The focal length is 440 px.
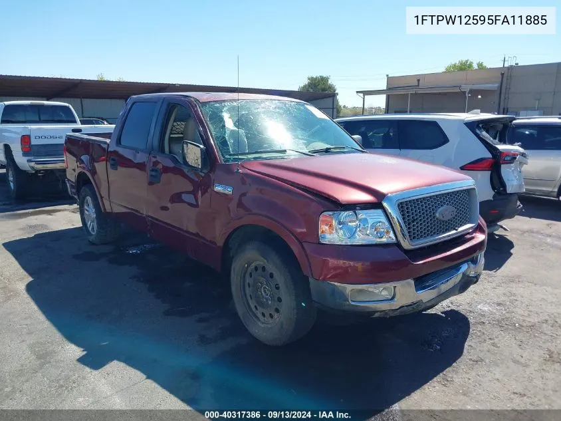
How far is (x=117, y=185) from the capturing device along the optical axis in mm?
5330

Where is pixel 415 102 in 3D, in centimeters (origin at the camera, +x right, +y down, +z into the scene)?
(1203, -958, 3912)

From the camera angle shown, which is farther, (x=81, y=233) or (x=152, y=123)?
(x=81, y=233)

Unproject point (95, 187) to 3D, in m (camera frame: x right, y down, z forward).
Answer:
(-2.49, -0.31, 5.93)

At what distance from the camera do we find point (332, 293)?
2.96 meters

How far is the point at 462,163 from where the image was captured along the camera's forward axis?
592cm

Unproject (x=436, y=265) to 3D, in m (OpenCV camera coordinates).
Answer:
(1.11, 0.39, 3.13)

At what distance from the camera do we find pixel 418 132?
21.5 feet

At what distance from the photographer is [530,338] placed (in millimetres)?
3715

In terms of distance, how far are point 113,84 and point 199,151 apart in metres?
20.6

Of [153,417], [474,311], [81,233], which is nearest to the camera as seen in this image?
[153,417]

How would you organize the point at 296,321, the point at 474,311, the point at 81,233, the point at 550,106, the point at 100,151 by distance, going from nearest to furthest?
1. the point at 296,321
2. the point at 474,311
3. the point at 100,151
4. the point at 81,233
5. the point at 550,106

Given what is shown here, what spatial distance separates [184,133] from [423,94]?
1477 inches

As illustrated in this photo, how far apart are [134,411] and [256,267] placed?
1.32 m

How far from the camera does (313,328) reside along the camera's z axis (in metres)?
3.86

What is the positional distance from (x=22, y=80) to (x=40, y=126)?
36.1 feet

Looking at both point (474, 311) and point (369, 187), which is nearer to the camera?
point (369, 187)

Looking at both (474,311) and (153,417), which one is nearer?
(153,417)

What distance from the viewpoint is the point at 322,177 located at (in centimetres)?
327

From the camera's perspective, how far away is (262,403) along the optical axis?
9.46ft

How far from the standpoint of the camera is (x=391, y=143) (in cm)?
689

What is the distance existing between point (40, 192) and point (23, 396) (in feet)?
29.3

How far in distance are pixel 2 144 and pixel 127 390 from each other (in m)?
9.23
